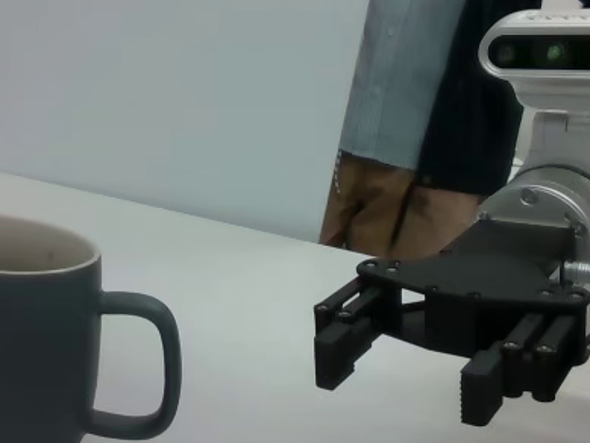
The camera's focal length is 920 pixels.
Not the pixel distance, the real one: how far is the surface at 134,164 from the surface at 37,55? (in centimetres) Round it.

Approx. 14 cm

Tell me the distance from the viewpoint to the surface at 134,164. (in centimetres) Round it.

Approx. 87 cm

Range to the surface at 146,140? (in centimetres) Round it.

Approx. 87 cm

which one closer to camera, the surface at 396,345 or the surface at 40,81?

The surface at 396,345

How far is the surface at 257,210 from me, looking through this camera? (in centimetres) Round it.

Approx. 87 cm

